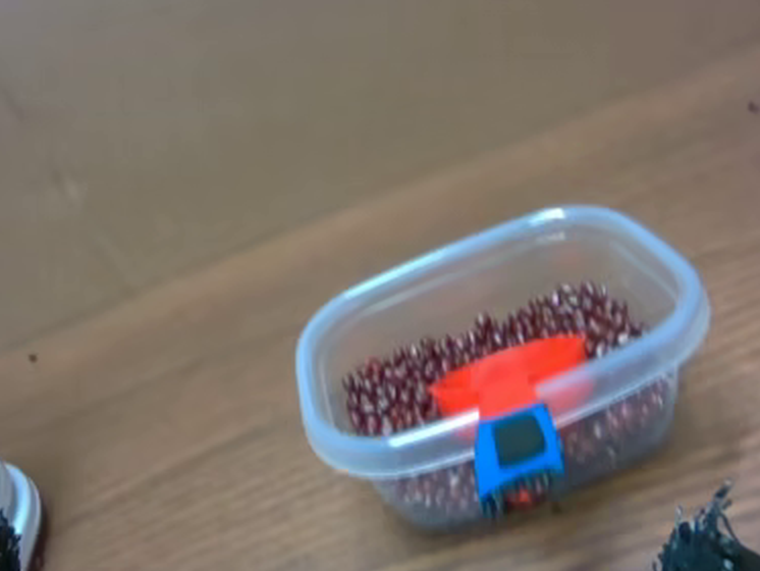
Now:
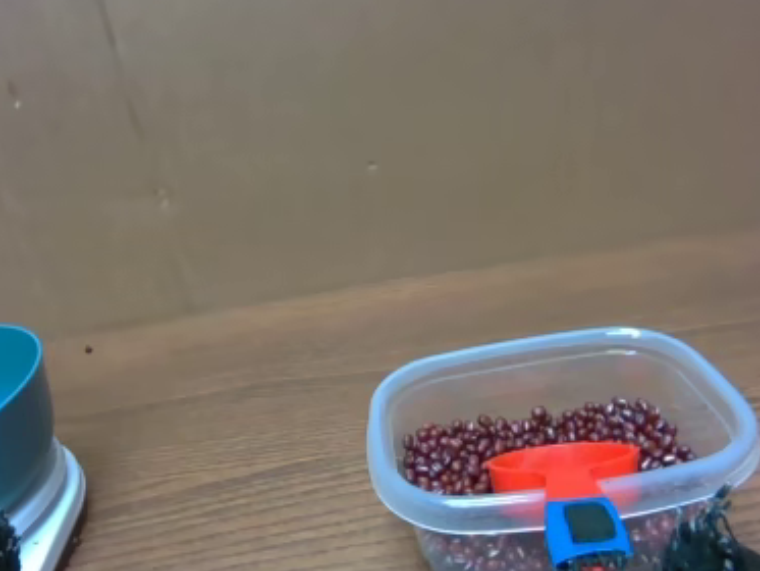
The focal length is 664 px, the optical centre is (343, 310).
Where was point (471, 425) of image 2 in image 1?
[414, 349]
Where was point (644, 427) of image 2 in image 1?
[594, 311]
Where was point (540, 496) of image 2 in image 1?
[476, 417]
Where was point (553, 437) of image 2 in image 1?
[501, 343]
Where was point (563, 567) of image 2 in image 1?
[488, 501]
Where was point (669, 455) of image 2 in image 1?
[622, 335]
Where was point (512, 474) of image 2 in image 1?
[456, 395]
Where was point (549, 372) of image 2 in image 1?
[483, 276]
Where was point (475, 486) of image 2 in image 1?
[426, 414]
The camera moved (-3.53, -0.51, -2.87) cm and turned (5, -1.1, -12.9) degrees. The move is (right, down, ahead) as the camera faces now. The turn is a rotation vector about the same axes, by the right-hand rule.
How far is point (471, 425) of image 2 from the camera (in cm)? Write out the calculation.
Same point in image 1: (414, 349)
Lens distortion: small
With the camera's turn undone = (414, 349) rotated by (-5, 1.1, 12.9) degrees = (410, 424)
Shift in x = 410 - 471 = -61 px
Pixels from centre = 410 - 343 = 67 px
Depth = (focal length · move right - pixels from centre · move ahead) / shift = (664 · (-3.53) - 67 · (-2.87)) / (-61) = (-2343.92 - (-192.29)) / (-61) = -2151.63 / (-61) = 35.3 cm
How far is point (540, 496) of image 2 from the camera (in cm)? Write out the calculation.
Same point in image 1: (476, 417)
Lens distortion: small
With the camera's turn undone = (476, 417) rotated by (-5, 1.1, 12.9) degrees = (457, 507)
Shift in x = 457 - 540 = -83 px
Pixels from centre = 457 - 343 = 114 px
Depth = (focal length · move right - pixels from centre · move ahead) / shift = (664 · (-3.53) - 114 · (-2.87)) / (-83) = (-2343.92 - (-327.18)) / (-83) = -2016.74 / (-83) = 24.3 cm
